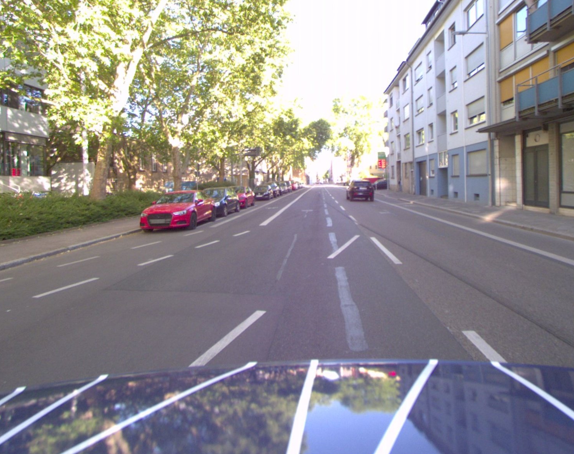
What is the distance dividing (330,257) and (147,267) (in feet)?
12.7

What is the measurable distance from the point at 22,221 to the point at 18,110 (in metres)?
20.4

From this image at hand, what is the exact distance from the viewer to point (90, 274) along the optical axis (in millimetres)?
7586

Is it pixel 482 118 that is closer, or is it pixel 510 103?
pixel 510 103

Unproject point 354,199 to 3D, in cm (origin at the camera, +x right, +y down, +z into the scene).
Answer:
(494, -202, 2468)

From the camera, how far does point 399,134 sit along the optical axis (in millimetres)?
36670

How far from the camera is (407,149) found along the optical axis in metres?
33.5

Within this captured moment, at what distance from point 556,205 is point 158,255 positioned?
13486mm

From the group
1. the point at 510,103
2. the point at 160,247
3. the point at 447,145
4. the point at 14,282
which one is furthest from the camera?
the point at 447,145

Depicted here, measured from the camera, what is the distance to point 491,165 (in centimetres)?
1619

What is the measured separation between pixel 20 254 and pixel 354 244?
8564 millimetres

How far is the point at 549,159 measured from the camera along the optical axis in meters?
12.4

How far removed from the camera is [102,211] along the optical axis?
14.9 meters

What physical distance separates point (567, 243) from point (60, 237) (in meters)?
15.0

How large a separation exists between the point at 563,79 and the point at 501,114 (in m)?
6.65

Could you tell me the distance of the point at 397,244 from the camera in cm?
896

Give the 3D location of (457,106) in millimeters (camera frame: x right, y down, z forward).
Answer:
(10717, -7465, 20324)

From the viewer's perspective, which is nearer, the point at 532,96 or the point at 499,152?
the point at 532,96

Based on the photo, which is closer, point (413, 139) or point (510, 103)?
point (510, 103)

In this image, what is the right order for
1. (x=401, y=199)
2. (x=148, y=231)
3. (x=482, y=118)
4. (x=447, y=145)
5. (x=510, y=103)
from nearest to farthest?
(x=148, y=231) < (x=510, y=103) < (x=482, y=118) < (x=447, y=145) < (x=401, y=199)

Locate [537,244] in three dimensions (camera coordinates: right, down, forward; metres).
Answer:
(6.43, 0.44, 8.58)

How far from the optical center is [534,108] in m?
10.7

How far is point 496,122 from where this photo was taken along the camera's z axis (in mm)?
15753
